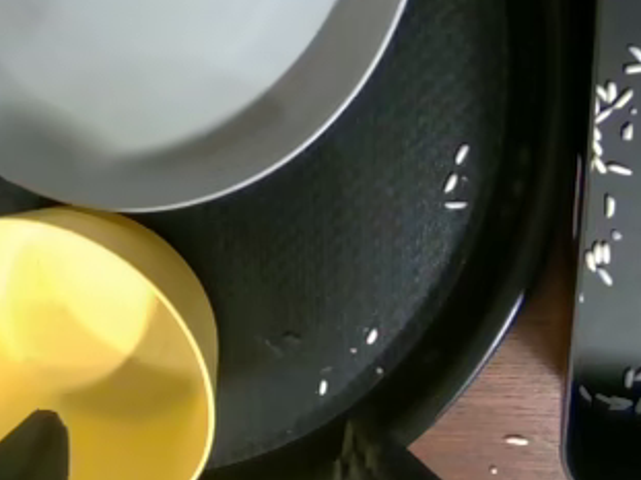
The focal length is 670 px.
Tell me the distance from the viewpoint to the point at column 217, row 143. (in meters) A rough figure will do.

0.22 meters

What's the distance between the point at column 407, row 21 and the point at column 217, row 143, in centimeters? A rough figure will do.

7 centimeters

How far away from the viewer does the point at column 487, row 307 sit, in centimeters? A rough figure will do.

22 centimeters

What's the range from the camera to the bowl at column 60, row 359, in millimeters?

267 millimeters

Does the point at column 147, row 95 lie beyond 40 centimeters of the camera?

nope

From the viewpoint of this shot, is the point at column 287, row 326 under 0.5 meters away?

yep

